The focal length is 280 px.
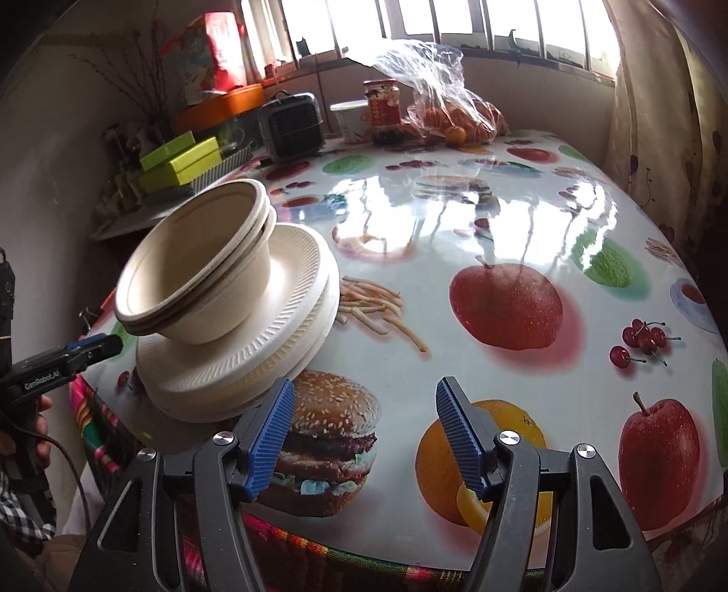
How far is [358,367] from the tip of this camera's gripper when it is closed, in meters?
0.028

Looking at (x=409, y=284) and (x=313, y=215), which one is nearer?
(x=409, y=284)

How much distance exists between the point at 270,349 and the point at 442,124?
488mm

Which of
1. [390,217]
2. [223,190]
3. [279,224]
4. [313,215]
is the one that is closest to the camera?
[223,190]

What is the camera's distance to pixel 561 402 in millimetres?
117

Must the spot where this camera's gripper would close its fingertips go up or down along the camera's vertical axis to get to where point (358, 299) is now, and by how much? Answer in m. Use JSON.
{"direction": "up", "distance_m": 0.043}

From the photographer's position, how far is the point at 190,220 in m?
0.191

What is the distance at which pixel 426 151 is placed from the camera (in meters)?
0.414

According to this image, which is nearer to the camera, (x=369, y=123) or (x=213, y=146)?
(x=369, y=123)

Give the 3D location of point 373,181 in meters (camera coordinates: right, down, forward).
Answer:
(0.012, -0.166, 0.339)

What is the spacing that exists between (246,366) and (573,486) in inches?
5.76

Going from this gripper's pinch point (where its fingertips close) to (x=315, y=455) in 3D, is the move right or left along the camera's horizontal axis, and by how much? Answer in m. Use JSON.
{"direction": "left", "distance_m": 0.025}

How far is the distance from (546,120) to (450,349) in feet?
2.438

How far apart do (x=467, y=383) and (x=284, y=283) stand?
13.5 centimetres

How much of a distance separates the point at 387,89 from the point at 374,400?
50.4 cm

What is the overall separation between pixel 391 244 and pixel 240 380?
0.533ft

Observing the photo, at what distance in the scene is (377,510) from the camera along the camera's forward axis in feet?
0.332

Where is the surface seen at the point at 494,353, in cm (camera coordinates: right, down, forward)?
(7.5, 2.5, 14.7)

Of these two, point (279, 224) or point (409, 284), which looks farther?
point (279, 224)

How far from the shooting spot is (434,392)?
138mm

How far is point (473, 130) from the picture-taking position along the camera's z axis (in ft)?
1.314

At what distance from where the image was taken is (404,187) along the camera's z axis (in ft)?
1.018

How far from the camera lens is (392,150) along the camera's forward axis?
0.435 meters

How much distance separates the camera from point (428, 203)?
276mm

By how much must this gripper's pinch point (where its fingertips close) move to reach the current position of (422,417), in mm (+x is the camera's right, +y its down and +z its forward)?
(28, 17, 1)

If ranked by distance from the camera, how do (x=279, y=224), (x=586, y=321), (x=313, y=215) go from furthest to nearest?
(x=313, y=215) → (x=279, y=224) → (x=586, y=321)

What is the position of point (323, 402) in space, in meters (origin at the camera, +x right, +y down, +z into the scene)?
(-0.022, 0.050, 0.144)
